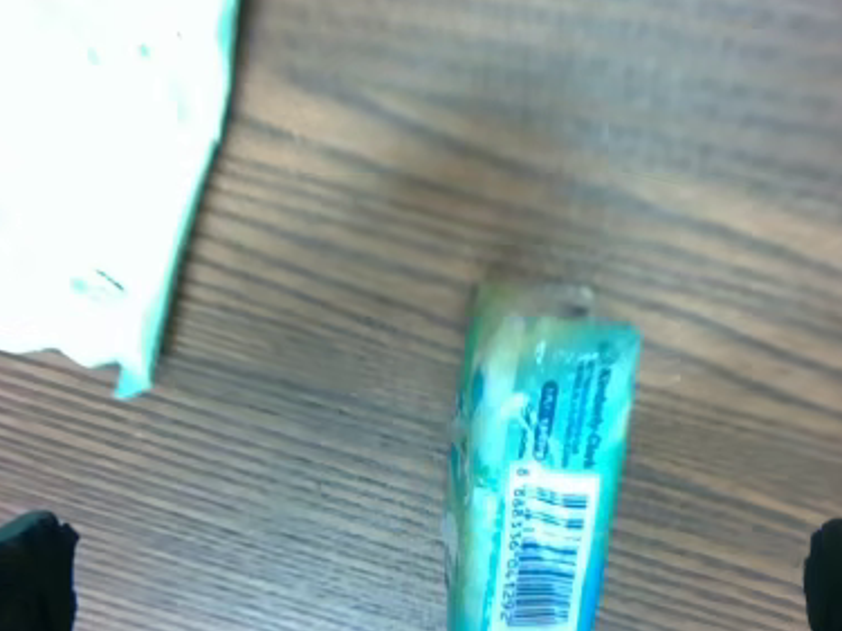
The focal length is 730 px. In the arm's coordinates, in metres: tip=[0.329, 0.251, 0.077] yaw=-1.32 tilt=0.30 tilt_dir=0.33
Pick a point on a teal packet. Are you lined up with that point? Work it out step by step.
Teal packet: at (546, 371)
Spot straight below the gripper: (463, 459)
Error right in the picture ≈ 0.014 m
Error up in the picture ≈ 0.017 m
Picture right, in the arm's axes = (cos(yaw), sin(yaw)) = (cos(-1.32), sin(-1.32)) = (0.248, -0.969)
Picture up, in the arm's axes = (-sin(yaw), cos(yaw)) = (0.969, 0.248)
Move = error right * picture right + error up * picture up = 0.014 * (0.248, -0.969) + 0.017 * (0.969, 0.248) = (0.020, -0.009) m
New position = tip + move = (0.329, 0.251) + (0.020, -0.009) = (0.349, 0.242) m
Distance to move = sqrt(0.020^2 + (-0.009)^2) = 0.022 m
Lined up (within 0.02 m)? 0.022 >= 0.02, so no
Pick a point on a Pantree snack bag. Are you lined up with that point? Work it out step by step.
Pantree snack bag: at (32, 52)
Spot straight below the gripper: (463, 459)
Error right in the picture ≈ -0.090 m
Error up in the picture ≈ 0.075 m
Picture right, in the arm's axes = (cos(yaw), sin(yaw)) = (cos(-1.32), sin(-1.32)) = (0.248, -0.969)
Picture up, in the arm's axes = (-sin(yaw), cos(yaw)) = (0.969, 0.248)
Move = error right * picture right + error up * picture up = -0.090 * (0.248, -0.969) + 0.075 * (0.969, 0.248) = (0.050, 0.106) m
New position = tip + move = (0.329, 0.251) + (0.050, 0.106) = (0.379, 0.357) m
Distance to move = sqrt(0.050^2 + 0.106^2) = 0.117 m
Lined up (within 0.02 m)? 0.117 >= 0.02, so no
